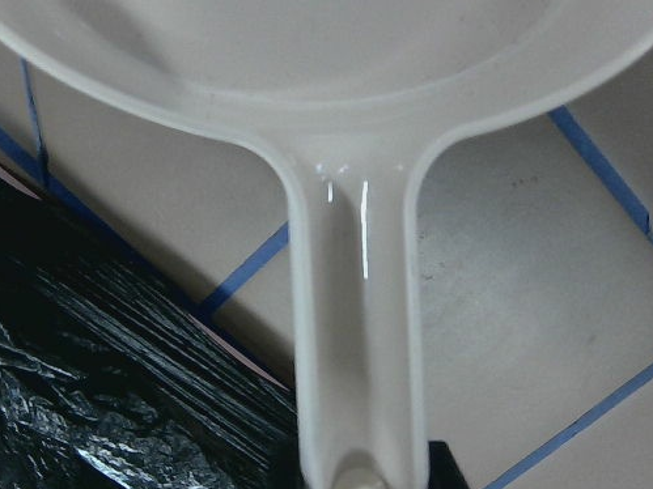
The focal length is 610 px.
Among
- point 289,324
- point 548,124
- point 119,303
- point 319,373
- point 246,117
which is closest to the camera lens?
point 319,373

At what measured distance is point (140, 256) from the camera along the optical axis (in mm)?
364

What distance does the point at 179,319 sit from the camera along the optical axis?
34.8cm

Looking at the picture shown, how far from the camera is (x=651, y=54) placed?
0.34m

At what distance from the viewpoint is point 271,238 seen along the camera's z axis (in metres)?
0.37

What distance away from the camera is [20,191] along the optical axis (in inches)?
13.06

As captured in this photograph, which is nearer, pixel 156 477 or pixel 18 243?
pixel 156 477

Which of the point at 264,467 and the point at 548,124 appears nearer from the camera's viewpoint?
the point at 264,467

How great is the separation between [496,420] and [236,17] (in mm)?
322

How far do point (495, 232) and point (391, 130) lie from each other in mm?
237

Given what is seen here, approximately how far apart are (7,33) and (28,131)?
21.8 centimetres

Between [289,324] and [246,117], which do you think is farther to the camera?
[289,324]

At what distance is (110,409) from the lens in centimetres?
24.6

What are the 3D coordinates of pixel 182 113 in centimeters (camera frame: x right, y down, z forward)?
(-3.6, -3.3, 15.3)

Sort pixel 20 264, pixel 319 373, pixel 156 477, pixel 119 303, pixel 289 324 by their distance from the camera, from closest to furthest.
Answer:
pixel 319 373, pixel 156 477, pixel 20 264, pixel 119 303, pixel 289 324

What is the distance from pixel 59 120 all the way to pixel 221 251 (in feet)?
0.38

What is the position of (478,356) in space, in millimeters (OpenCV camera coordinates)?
(99, 73, 395)

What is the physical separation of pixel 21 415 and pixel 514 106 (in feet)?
0.71

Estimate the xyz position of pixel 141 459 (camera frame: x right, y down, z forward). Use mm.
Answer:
(-76, 88, 245)

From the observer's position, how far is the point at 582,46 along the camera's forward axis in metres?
0.17

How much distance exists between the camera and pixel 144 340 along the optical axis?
30.2cm

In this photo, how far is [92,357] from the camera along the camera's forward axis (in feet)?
0.85

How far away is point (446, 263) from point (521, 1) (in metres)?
0.20
